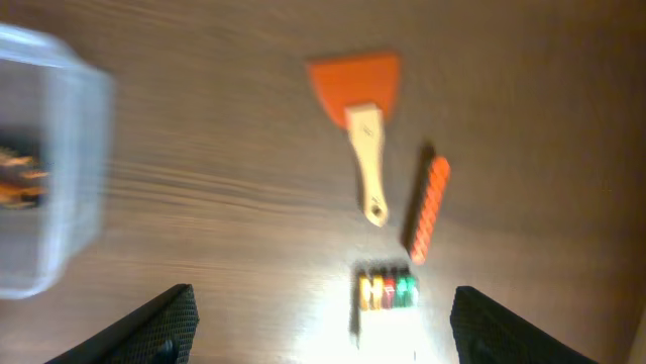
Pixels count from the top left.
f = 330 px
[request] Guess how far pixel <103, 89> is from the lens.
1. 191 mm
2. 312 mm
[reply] 2.
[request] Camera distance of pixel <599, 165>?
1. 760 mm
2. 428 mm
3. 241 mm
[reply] 2.
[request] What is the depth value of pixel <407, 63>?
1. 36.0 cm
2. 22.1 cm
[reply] 1.
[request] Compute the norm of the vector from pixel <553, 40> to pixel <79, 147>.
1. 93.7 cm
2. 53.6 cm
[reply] 2.
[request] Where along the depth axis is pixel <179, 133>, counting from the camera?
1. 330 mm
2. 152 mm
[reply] 1.
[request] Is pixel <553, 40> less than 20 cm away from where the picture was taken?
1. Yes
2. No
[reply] 2.
